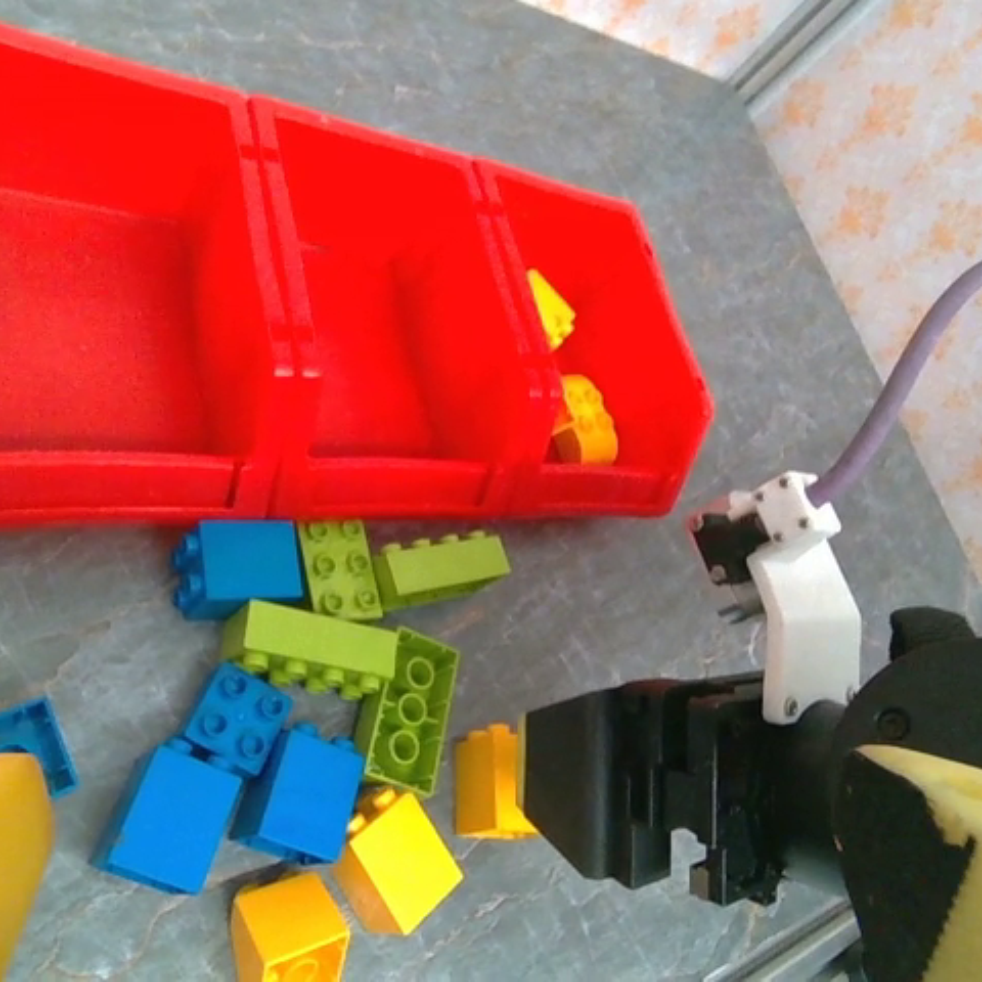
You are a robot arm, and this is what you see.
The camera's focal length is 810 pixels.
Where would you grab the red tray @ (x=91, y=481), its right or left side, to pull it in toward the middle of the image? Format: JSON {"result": "right"}
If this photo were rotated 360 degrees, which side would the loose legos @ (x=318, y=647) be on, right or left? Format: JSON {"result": "left"}
